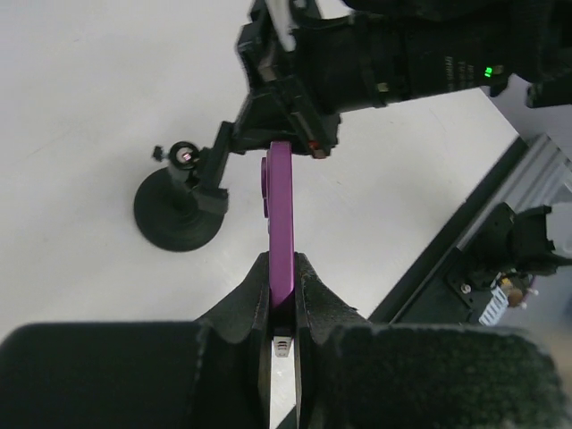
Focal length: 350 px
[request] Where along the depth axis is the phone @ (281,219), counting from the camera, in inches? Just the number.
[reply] 4.6
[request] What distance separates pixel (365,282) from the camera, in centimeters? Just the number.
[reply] 50.4
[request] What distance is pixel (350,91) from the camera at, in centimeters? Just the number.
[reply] 21.1
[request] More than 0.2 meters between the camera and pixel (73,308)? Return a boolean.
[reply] true
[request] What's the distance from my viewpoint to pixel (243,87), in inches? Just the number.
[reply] 20.3
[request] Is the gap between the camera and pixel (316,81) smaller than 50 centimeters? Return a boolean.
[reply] true
